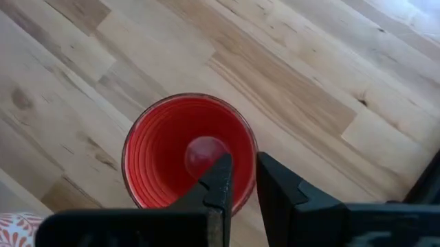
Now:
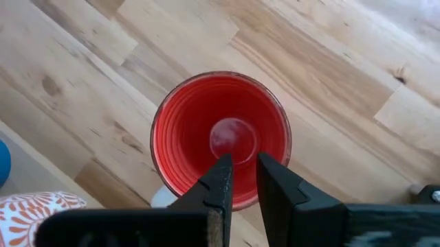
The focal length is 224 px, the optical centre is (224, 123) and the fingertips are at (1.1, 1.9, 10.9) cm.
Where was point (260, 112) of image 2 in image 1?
[232, 133]
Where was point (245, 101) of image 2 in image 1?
[218, 121]
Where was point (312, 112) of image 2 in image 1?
[285, 132]
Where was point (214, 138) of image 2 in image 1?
[188, 156]
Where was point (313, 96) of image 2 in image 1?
[286, 117]
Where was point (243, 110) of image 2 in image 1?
[216, 129]
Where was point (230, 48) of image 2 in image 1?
[207, 68]
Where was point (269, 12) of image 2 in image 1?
[245, 36]
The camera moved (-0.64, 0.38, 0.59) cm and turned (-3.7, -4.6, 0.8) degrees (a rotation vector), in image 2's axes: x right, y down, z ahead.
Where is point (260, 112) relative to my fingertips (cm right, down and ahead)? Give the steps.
In image 1: (232, 133)
Lens distortion: small
Without the rotation = (232, 133) rotated by (3.7, 4.6, -0.8) degrees = (250, 118)
Shift in x = 250 - 260 = -10 px
Pixels from centre = 250 - 224 = 26 px
Depth = (focal length × move right - pixels from centre × move ahead) / shift = (224 × (-0.64) - 26 × 0.59) / (-10) = (-143.36 - 15.34) / (-10) = -158.7 / (-10) = 15.9 cm
Right of the camera = (x - centre x) × depth / focal length = (260 - 224) × 15.9 / 224 = 2.6 cm
Down from the camera = (y - centre y) × depth / focal length = (112 - 123) × 15.9 / 224 = -0.8 cm
Offset = (right, down, depth) - fingertips = (2.6, -0.8, 15.9) - (1.1, 1.9, 10.9) = (1.5, -2.7, 5.0) cm
Would closing now pinch that exact spot? no
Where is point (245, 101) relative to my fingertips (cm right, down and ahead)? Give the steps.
In image 1: (218, 121)
Lens distortion: small
Without the rotation = (218, 121) rotated by (3.7, 4.6, -0.8) degrees = (236, 106)
Shift in x = 236 - 245 = -9 px, too small to triangulate
Estimated depth ≈ 16.5 cm
Right of the camera = (x - centre x) × depth / focal length = (245 - 224) × 16.5 / 224 = 1.5 cm
Down from the camera = (y - centre y) × depth / focal length = (101 - 123) × 16.5 / 224 = -1.6 cm
Offset = (right, down, depth) - fingertips = (1.5, -1.6, 16.5) - (1.1, 1.9, 10.9) = (0.4, -3.5, 5.6) cm
Would closing now pinch that exact spot? no
